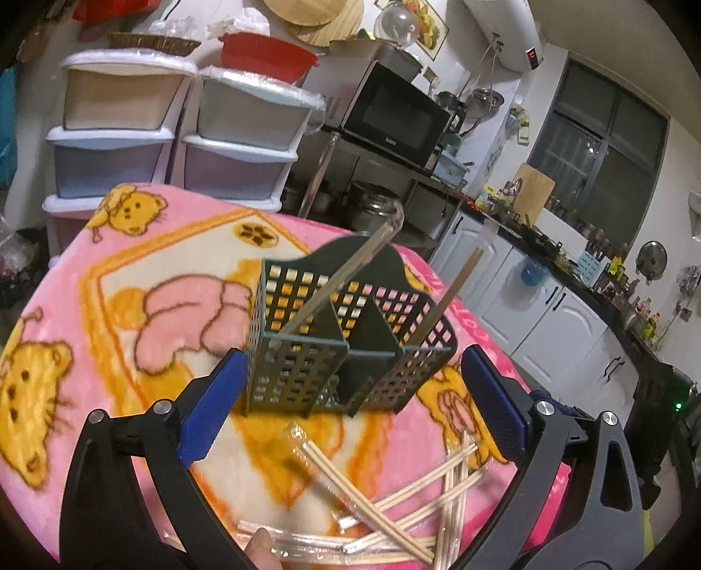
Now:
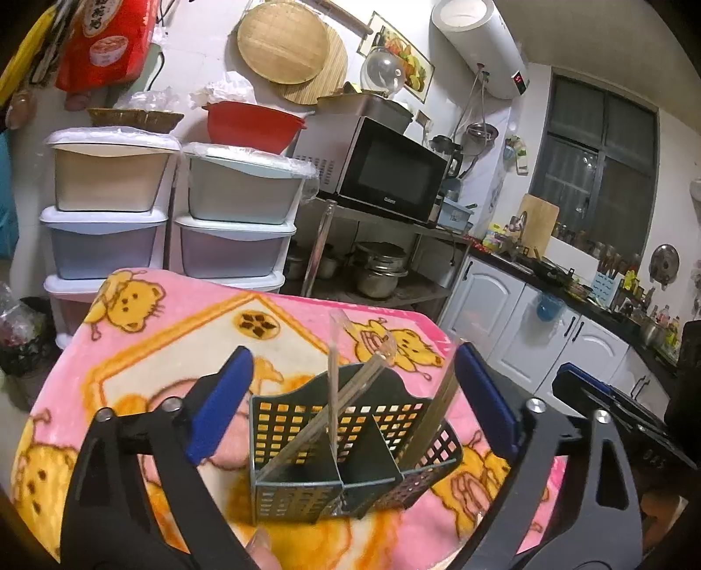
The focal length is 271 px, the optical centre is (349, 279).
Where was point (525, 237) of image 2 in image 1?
[518, 204]
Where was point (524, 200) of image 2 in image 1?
[521, 168]
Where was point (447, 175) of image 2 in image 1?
[448, 130]
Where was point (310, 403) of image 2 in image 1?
[318, 272]
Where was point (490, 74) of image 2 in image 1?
[504, 45]
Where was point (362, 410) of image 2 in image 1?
[364, 291]
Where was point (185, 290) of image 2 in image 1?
[188, 203]
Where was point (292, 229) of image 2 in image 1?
[295, 156]
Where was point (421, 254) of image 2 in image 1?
[413, 205]
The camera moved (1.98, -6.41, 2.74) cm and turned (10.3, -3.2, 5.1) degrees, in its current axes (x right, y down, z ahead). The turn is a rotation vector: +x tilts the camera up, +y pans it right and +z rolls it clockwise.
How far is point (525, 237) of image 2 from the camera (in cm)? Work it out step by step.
Match in image 1: (518, 204)
Lens distortion: too large to triangulate
Depth by eye ≈ 169.4 cm
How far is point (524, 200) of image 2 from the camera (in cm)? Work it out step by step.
Match in image 1: (521, 168)
Lens distortion: too large to triangulate
Depth by eye ≈ 176.3 cm
